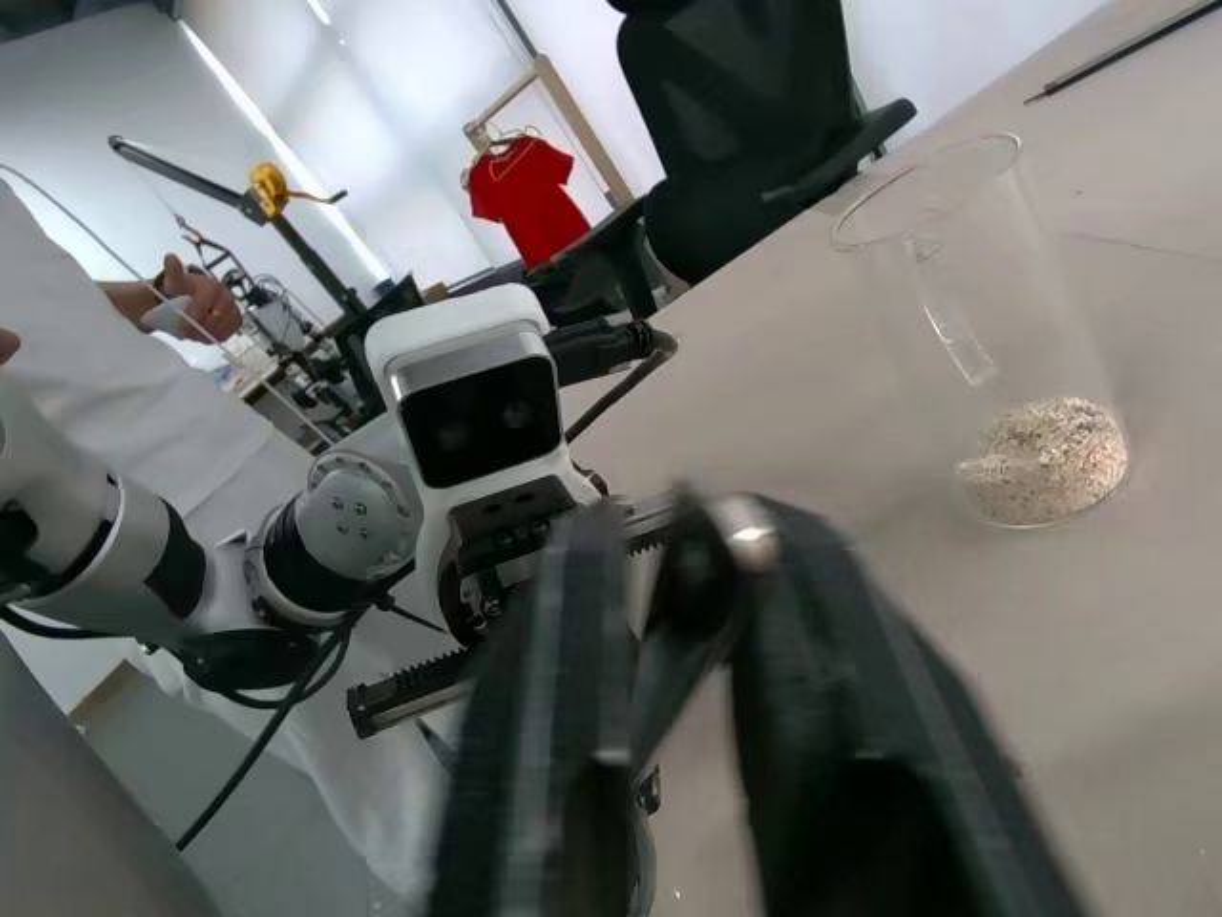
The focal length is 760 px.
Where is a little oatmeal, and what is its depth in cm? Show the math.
Location: (1045, 461)
Endpoints: (1016, 406), (1070, 514)
Size in the image = sqrt((1070 - 1016)^2 + (514 - 406)^2) = 121 px
Physical size: about 4.1 cm
Depth = focal length * physical size / size in the image = 760 * 4.1 / 121 = 25.8 cm
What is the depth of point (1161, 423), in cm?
26.2
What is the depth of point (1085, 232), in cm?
38.5
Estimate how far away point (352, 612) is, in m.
0.358
